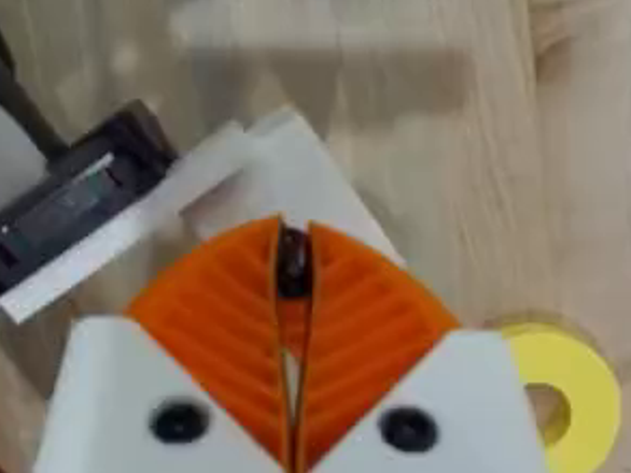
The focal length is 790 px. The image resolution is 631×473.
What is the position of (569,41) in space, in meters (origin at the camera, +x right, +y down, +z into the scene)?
(0.121, -0.093, 0.380)

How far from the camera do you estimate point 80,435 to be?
0.13 m

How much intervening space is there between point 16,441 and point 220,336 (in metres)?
0.28

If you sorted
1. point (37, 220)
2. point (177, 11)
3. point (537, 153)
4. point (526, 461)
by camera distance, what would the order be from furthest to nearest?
point (537, 153), point (177, 11), point (37, 220), point (526, 461)

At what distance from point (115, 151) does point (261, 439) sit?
0.08 meters

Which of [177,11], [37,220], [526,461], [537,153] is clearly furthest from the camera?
[537,153]

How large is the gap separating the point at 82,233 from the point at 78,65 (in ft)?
0.66

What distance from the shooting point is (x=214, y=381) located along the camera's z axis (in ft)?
0.49

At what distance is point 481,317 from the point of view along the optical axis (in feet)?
1.33

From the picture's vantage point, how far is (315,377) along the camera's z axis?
153 mm

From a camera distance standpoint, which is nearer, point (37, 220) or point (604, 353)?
point (37, 220)

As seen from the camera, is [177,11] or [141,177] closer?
[141,177]

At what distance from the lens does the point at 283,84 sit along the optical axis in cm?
37.0

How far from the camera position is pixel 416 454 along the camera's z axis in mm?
131

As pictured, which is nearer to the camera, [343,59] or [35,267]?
[35,267]

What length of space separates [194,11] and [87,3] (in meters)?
0.05

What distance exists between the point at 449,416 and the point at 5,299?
107mm

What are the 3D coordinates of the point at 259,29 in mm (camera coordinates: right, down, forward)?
(-26, -97, 364)

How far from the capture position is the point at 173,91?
0.37 meters

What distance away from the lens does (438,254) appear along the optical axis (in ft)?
1.30

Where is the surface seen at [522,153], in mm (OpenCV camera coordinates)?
(100, -41, 389)

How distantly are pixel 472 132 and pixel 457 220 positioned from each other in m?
0.04

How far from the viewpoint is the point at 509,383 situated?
0.495ft
